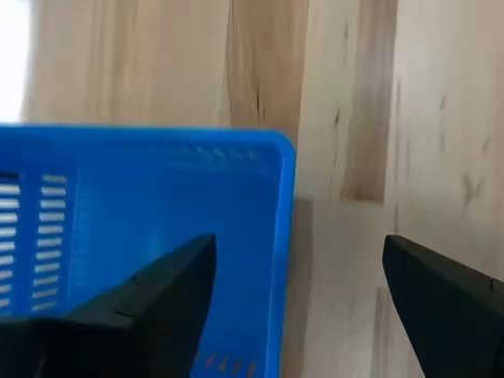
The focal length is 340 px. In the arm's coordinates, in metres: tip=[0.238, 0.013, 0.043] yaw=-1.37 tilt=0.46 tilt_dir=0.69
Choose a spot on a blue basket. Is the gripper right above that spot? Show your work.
Blue basket: at (79, 200)
Where the gripper would land: (326, 236)
Offset right in the picture ≈ -0.146 m
Offset up in the picture ≈ 0.020 m
Picture right, in the arm's axes = (cos(yaw), sin(yaw)) = (cos(-1.37), sin(-1.37)) = (0.199, -0.980)
Picture up, in the arm's axes = (-sin(yaw), cos(yaw)) = (0.980, 0.199)
Move = offset right · picture right + offset up · picture up = -0.146 · (0.199, -0.980) + 0.020 · (0.980, 0.199) = (-0.009, 0.147) m
Goal = tip + move = (0.238, 0.013) + (-0.009, 0.147) = (0.229, 0.160) m
Distance to move = √((-0.009)² + 0.147²) = 0.147 m
Lined up (within 0.02 m)? 0.147 ≥ 0.02, so no
